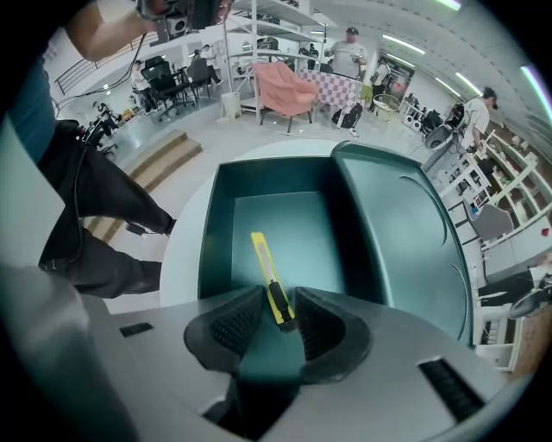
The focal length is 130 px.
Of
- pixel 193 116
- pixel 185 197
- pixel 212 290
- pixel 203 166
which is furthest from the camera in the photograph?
pixel 193 116

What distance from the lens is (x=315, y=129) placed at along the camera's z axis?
1780 millimetres

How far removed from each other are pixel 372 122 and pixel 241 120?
302.4cm

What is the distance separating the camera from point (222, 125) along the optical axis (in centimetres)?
179.6

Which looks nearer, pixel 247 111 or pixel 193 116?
pixel 193 116

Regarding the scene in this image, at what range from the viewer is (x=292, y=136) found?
162.9 centimetres

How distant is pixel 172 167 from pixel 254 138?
111.0cm

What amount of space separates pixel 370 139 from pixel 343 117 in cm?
62.5

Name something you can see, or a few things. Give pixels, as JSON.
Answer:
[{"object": "knife", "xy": [266, 268]}]

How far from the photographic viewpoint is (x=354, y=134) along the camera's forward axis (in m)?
1.753

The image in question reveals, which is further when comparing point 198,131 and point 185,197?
point 198,131

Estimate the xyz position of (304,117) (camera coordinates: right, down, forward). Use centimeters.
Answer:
(48.9, -189.6, 197.5)

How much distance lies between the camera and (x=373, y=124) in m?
2.231

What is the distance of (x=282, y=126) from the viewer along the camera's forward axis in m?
1.770

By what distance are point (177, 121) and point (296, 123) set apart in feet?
6.268

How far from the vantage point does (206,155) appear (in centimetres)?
141.4

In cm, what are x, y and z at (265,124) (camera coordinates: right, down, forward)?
(-20.1, -155.0, 178.8)

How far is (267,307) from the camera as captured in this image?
106 mm
